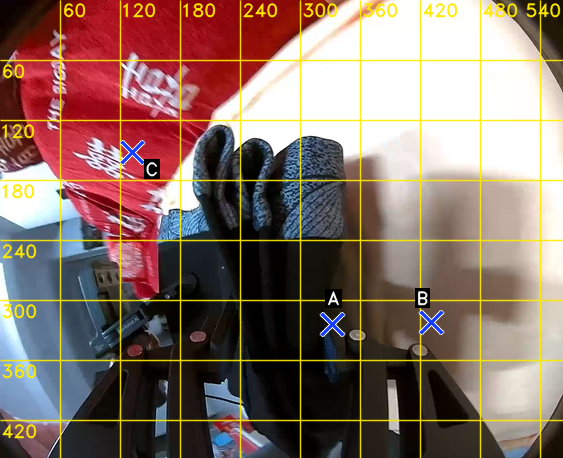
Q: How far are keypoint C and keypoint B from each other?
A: 61.0 cm
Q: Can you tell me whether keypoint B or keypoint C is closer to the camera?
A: Keypoint B
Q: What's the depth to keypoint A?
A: 8.4 cm
